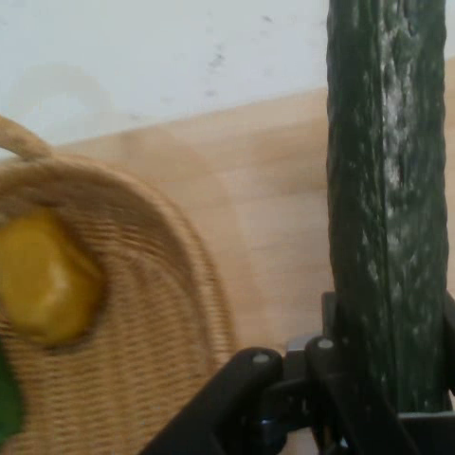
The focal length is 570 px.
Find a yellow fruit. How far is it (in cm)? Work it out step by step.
Pixel: (48, 283)
Edges: (0, 229), (84, 330)
Size in pixels = sqrt((84 - 0)^2 + (330 - 229)^2) = 131 px
Actual size: about 8.3 cm
Distance = focal length * actual size / size in pixels = 570 * 8.3 / 131 = 36.1 cm
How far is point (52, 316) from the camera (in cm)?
34.8
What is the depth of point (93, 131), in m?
0.430
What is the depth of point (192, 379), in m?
0.352
